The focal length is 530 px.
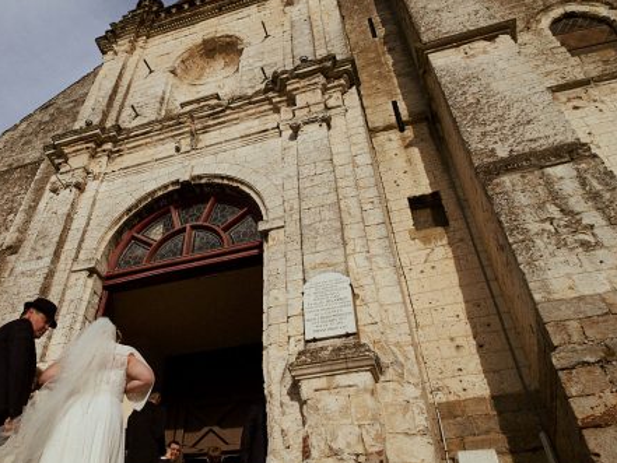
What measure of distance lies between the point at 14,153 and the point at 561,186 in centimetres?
1005

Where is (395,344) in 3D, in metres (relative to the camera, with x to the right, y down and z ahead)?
(0.70, 0.94, 4.98)

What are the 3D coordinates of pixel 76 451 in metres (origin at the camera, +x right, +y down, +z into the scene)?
(-1.44, 1.33, 3.28)

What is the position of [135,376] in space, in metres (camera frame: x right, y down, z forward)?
(-1.26, 1.02, 3.84)

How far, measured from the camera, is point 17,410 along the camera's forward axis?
337 centimetres

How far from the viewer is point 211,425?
288 inches

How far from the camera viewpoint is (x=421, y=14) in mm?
7347

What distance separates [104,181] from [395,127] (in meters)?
4.37

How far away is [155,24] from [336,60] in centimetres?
522

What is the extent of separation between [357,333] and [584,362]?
1.73 m

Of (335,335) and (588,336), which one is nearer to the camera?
(588,336)

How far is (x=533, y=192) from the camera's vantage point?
4.81 metres

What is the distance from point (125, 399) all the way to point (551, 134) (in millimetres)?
4292

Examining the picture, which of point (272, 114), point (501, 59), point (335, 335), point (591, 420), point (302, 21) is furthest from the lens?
point (302, 21)

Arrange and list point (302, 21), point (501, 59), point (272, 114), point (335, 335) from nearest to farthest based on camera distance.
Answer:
point (335, 335)
point (501, 59)
point (272, 114)
point (302, 21)

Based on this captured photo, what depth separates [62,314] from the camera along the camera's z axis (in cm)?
613

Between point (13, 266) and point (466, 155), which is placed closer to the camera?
point (466, 155)

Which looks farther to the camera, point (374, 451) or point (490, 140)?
point (490, 140)

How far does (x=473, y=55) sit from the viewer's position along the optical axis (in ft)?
21.2

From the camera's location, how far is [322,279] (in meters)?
5.41

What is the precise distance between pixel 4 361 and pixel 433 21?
20.9 ft

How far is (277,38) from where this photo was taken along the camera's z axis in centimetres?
930

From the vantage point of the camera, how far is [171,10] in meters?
10.9
